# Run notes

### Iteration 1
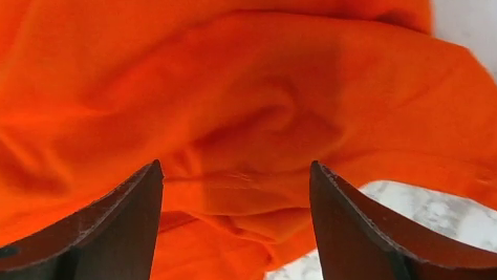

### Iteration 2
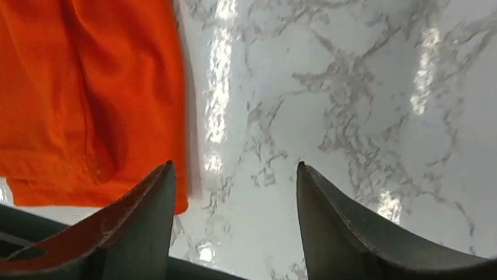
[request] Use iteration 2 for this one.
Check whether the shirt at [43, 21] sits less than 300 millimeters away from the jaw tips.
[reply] yes
